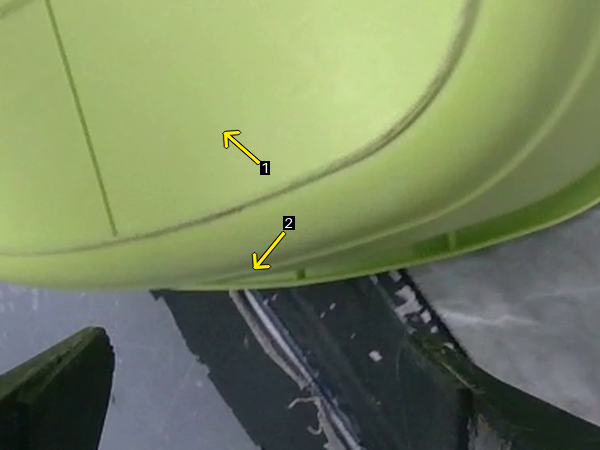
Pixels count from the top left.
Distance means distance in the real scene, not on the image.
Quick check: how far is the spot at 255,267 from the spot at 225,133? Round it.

I get 0.04 m.

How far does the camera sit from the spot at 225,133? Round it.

Around 0.13 m.

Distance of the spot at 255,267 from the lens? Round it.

It's roughly 0.15 m from the lens.

